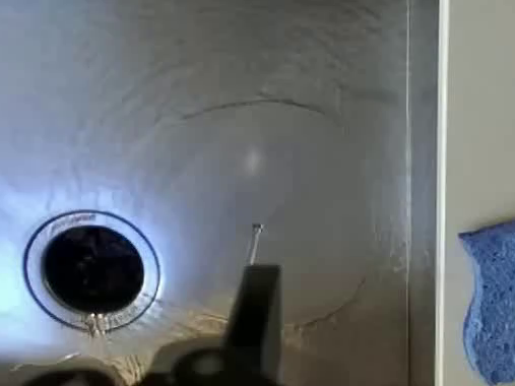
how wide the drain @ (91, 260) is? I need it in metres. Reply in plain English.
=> For the drain @ (91, 260), the width is 0.116 meters.
